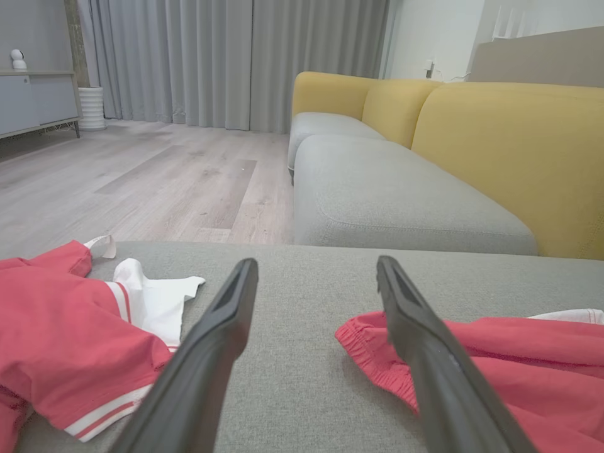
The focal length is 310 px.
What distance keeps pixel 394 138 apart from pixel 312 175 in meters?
1.07

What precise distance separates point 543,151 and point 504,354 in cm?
77.4

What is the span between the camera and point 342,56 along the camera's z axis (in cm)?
348.3

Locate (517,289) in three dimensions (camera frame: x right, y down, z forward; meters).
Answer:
(0.286, 0.084, 0.388)

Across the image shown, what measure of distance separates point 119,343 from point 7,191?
1838 millimetres

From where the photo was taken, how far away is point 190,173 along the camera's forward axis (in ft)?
6.58

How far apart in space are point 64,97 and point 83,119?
1.504ft

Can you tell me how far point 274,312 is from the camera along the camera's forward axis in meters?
0.32

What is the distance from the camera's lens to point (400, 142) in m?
1.77

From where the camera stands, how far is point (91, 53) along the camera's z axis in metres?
3.27

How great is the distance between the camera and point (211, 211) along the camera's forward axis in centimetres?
148.0

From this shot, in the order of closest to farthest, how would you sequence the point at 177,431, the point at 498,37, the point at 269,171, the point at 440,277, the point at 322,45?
the point at 177,431, the point at 440,277, the point at 498,37, the point at 269,171, the point at 322,45

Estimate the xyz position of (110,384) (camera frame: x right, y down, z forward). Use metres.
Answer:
(-0.135, 0.112, 0.213)

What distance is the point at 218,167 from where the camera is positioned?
86.66 inches

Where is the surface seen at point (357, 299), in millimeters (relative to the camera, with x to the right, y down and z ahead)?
(64, 84, 347)

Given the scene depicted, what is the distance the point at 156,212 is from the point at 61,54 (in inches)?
100.01

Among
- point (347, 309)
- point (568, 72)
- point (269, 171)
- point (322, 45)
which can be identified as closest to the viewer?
point (347, 309)

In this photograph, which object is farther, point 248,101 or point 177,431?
point 248,101

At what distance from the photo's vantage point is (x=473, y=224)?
0.70 m

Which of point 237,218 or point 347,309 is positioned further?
point 237,218

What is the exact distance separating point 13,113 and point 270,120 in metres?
2.37

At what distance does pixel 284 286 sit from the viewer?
36.4cm

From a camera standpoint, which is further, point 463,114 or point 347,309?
point 463,114
